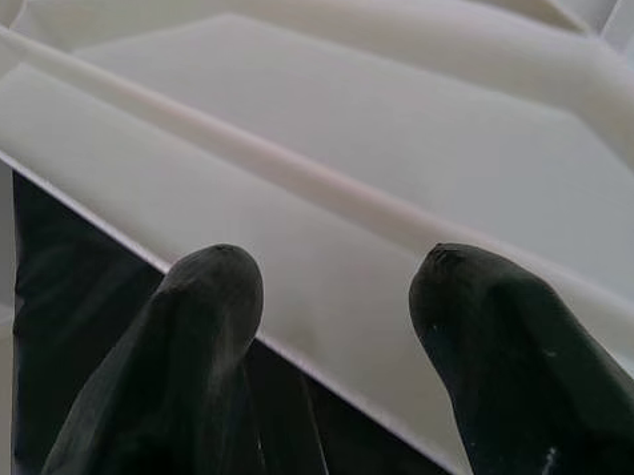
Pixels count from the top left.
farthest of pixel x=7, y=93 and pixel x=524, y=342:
Pixel x=7, y=93
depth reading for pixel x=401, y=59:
6.2 inches
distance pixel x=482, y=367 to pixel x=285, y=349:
2.3 inches
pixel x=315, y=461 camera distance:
4.9 inches
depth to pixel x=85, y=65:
7.4 inches
